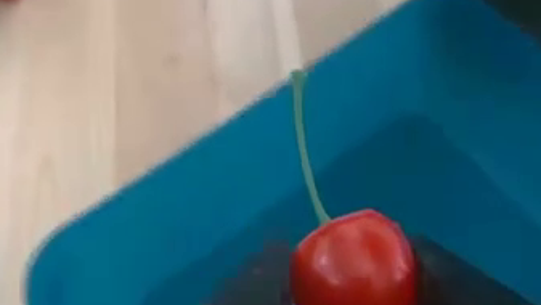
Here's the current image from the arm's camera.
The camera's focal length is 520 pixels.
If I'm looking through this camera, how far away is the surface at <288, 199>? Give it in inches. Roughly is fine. 9 inches, roughly.
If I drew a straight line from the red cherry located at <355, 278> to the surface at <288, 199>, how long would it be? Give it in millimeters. I get 144 millimeters.
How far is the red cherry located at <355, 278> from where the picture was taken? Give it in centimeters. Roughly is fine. Close to 9 centimeters.
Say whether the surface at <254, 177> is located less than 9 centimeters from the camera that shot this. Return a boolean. False
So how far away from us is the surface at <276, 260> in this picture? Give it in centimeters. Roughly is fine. It's 9 centimeters away.
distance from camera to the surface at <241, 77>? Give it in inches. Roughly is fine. 11 inches from the camera.
